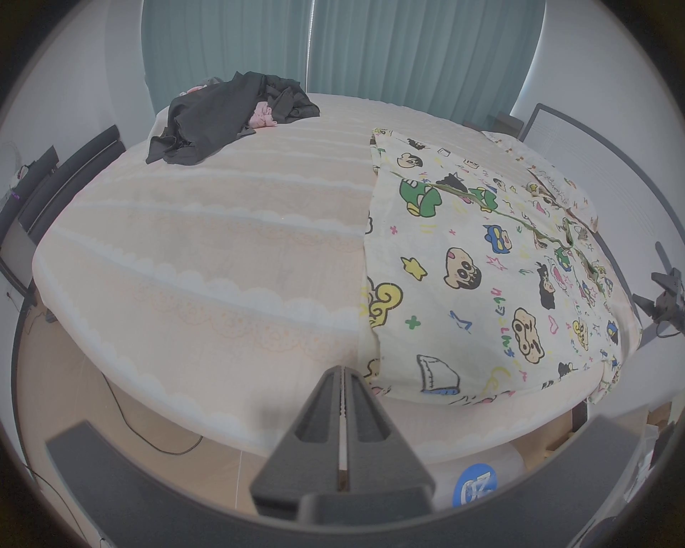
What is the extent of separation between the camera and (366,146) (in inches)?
11.20

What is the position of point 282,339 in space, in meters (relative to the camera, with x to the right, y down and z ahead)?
(-0.033, 0.037, 0.098)

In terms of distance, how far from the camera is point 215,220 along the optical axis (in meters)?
0.144

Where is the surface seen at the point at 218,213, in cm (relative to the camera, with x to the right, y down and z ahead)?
(-11.5, -5.7, 15.0)

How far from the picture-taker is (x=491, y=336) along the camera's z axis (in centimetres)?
10.7

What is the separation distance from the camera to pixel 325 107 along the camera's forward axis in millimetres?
527

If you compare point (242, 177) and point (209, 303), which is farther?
point (242, 177)

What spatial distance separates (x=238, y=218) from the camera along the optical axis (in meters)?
0.148

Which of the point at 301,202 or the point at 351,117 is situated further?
the point at 351,117

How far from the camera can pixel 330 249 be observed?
137 mm

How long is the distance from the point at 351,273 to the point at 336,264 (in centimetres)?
1.3

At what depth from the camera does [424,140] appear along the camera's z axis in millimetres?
380

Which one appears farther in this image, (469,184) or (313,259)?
(469,184)

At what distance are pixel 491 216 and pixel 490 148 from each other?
2.525ft

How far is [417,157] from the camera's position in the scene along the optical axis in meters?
0.247

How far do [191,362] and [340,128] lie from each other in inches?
18.31

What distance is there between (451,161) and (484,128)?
158.3 cm

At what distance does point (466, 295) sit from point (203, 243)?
0.696ft

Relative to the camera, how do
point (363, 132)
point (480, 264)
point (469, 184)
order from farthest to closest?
point (363, 132), point (469, 184), point (480, 264)

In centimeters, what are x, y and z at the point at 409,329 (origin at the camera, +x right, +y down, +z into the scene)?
(4.0, 3.3, 10.2)

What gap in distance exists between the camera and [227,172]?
0.652 feet

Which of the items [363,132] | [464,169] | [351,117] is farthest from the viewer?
[351,117]
